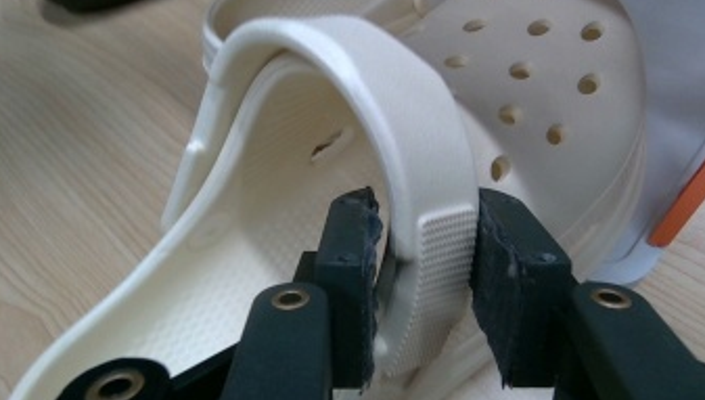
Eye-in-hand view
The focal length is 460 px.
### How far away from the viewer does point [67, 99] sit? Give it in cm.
29.1 cm

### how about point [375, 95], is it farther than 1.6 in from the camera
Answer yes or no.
yes

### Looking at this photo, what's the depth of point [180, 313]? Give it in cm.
17.0 cm

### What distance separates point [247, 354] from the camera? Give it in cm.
6.1 cm

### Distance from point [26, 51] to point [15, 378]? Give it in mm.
236 mm

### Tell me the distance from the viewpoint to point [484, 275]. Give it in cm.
8.5 cm

